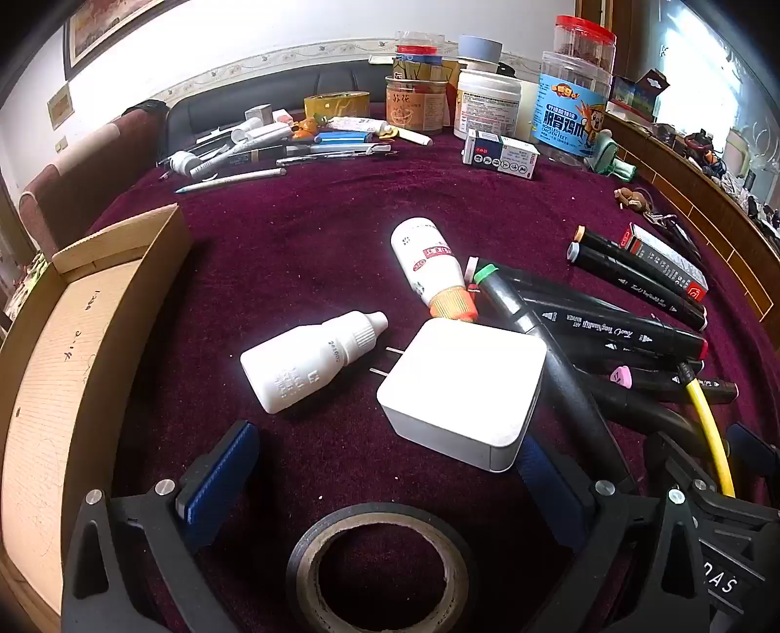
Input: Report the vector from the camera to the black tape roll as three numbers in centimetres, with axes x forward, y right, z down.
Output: [8.3, 0.0, 7.8]
